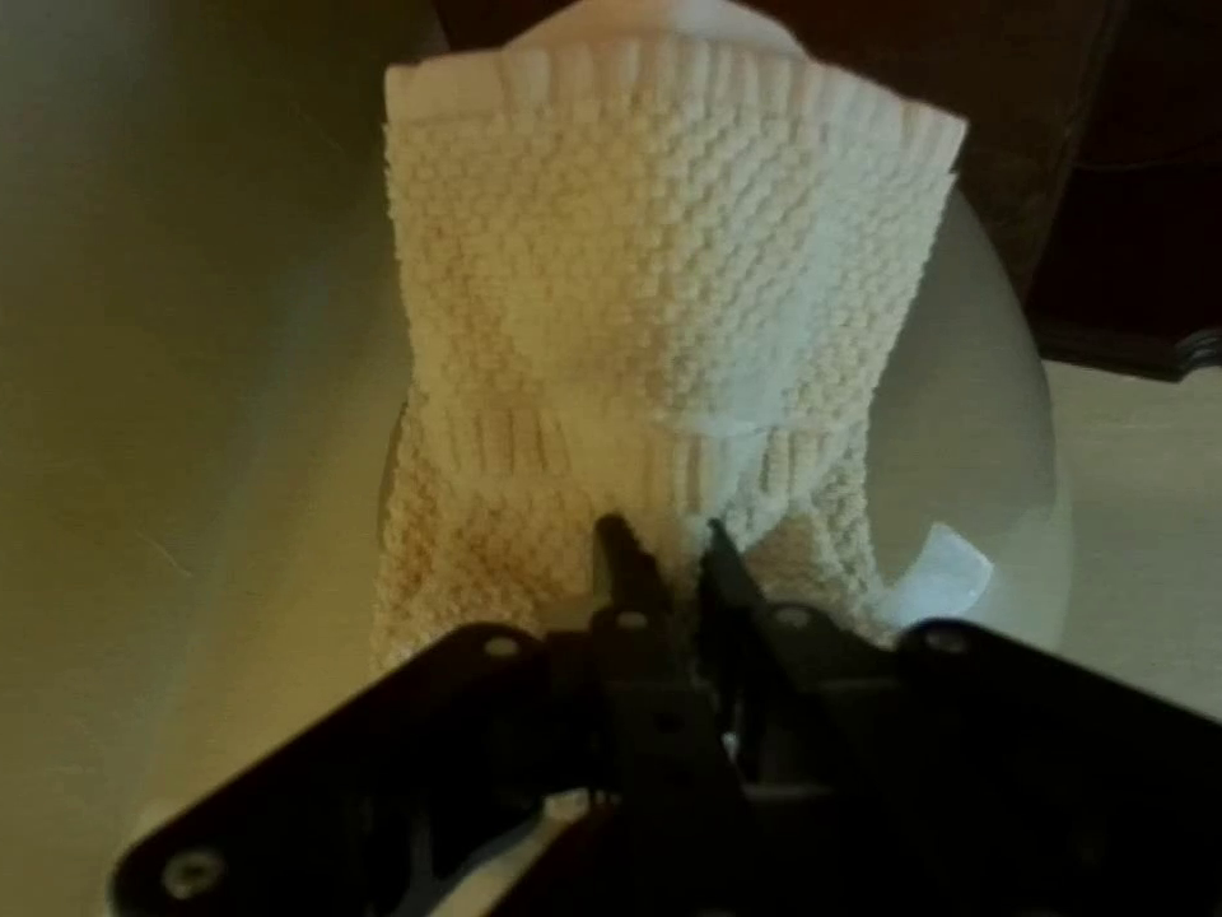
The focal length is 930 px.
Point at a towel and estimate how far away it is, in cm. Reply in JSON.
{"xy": [657, 256], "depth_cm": 14.6}
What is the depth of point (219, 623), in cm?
54.5
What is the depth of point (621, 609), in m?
0.13
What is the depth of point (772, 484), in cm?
16.2
